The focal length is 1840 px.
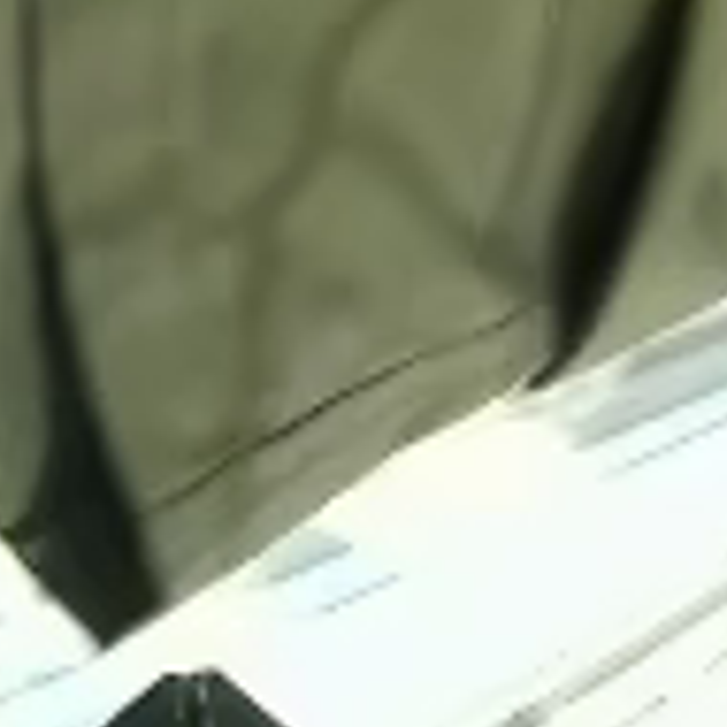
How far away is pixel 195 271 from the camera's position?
9.63 inches

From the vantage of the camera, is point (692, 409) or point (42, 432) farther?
point (692, 409)

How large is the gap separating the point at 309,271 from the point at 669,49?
90 mm

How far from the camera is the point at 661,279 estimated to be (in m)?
0.34

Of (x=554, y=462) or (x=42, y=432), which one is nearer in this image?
(x=42, y=432)

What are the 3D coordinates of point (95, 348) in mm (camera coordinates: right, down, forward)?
(-34, -2, 235)

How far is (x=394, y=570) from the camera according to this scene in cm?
33.9

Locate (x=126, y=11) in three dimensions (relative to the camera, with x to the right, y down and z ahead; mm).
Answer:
(-27, -41, 212)

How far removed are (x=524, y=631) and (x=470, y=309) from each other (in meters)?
0.11

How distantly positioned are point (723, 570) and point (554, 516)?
107 millimetres

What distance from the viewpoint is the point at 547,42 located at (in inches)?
11.36

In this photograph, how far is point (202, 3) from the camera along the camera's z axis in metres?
0.22

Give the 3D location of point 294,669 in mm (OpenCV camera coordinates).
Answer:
(-12, 54, 324)

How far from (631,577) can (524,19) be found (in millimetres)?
184

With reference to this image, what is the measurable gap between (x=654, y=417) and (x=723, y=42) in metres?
0.10

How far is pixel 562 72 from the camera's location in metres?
0.30

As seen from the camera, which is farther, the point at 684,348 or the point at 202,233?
the point at 684,348

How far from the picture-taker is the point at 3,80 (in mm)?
202

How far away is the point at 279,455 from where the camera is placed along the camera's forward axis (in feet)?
0.91

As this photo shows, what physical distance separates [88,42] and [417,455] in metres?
0.14

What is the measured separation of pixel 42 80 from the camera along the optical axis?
20.6cm
